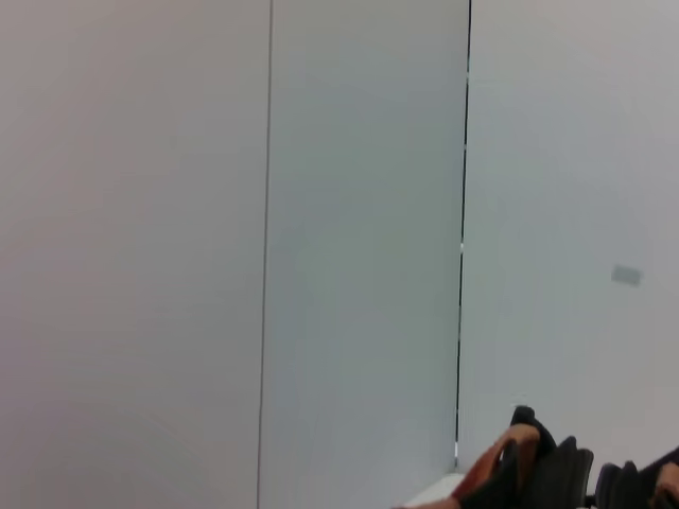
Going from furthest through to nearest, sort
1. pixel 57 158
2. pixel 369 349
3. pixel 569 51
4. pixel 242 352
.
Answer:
1. pixel 569 51
2. pixel 369 349
3. pixel 242 352
4. pixel 57 158

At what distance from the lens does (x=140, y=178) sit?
436 mm

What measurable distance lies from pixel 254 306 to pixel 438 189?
13.89 inches

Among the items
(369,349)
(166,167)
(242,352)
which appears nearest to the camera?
(166,167)

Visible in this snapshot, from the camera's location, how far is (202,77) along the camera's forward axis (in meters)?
0.479

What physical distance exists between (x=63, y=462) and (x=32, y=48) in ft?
0.809

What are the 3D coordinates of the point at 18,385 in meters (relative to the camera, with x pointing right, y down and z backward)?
(-0.179, 0.073, -0.373)

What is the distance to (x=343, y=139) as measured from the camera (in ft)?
2.062

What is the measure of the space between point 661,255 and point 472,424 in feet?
1.033

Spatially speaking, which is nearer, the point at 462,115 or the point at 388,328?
the point at 388,328

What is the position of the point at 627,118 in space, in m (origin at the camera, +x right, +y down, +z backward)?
(0.337, -0.159, -0.747)

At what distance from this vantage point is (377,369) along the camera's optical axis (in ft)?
2.288

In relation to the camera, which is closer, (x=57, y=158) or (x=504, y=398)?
(x=57, y=158)

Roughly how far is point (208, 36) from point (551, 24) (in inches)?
19.14

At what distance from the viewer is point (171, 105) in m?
0.456

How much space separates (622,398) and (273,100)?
528 mm

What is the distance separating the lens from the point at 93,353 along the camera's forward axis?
1.353 ft

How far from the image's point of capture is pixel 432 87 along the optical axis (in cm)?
77.4

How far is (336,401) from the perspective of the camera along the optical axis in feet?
2.090

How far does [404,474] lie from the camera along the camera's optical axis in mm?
757

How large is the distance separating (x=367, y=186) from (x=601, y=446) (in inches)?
16.54

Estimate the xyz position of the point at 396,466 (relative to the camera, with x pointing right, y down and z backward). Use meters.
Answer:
(0.073, 0.238, -0.739)

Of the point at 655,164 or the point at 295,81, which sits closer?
the point at 295,81
